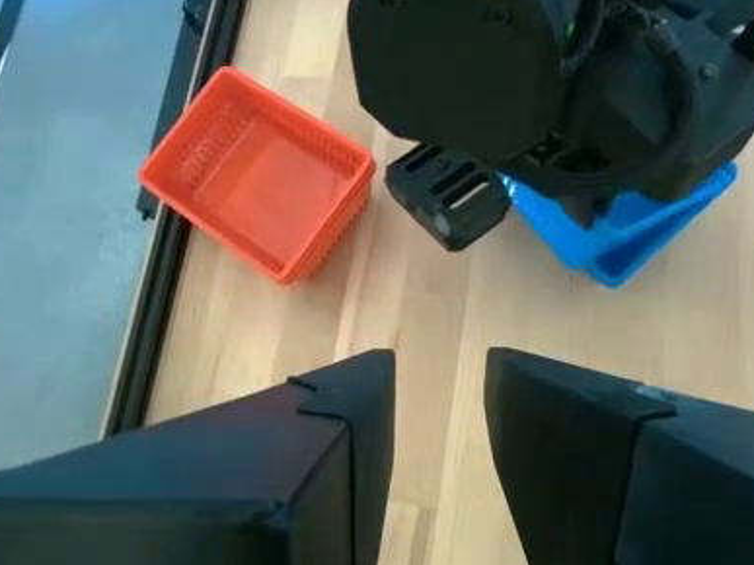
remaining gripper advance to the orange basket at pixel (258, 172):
43cm
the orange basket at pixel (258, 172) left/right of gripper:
left
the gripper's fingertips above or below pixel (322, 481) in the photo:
above
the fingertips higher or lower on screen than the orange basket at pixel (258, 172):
lower
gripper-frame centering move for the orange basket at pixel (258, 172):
left 12cm and down 5cm
